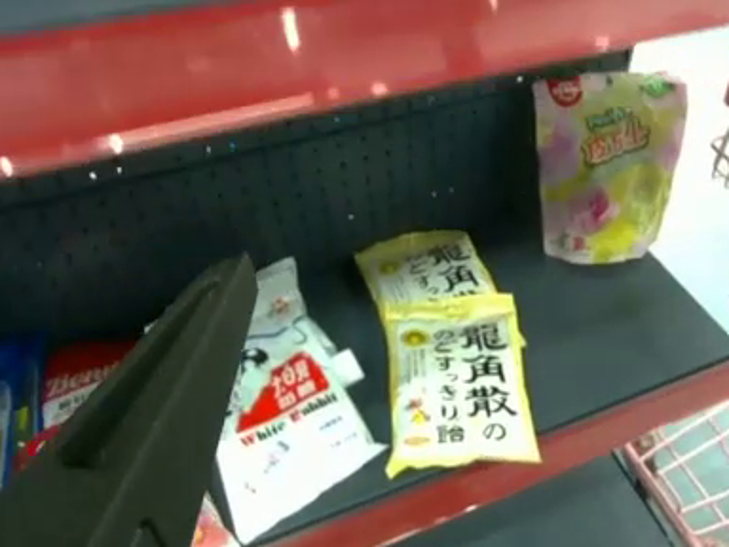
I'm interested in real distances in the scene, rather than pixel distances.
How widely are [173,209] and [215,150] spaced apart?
2.86 inches

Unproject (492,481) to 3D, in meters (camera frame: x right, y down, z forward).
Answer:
(0.113, 0.184, 0.530)

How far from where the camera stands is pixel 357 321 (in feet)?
2.15

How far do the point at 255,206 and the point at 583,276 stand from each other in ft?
1.18

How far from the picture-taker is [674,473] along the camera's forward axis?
100.9 centimetres

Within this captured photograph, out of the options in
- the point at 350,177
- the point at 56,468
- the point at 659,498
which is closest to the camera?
the point at 56,468

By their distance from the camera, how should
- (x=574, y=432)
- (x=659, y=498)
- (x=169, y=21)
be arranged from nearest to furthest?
(x=169, y=21) → (x=574, y=432) → (x=659, y=498)

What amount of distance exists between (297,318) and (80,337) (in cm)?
23.7

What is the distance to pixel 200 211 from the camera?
2.069 ft

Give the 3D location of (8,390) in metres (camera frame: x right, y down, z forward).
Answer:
(-0.317, 0.107, 0.605)

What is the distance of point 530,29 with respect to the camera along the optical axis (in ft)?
0.82

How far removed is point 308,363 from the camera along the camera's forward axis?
56.8cm

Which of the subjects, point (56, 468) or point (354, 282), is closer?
point (56, 468)

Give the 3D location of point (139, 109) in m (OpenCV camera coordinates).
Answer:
(-0.076, -0.056, 0.229)

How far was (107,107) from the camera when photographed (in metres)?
0.23

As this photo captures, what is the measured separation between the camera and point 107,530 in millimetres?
75

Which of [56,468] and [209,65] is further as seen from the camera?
[209,65]

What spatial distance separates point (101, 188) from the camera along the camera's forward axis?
587mm

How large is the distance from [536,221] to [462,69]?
518 millimetres

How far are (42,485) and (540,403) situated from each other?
0.53 metres

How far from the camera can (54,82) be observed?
22.2 centimetres

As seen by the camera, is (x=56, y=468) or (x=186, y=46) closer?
(x=56, y=468)

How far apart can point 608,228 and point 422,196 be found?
20.8 centimetres
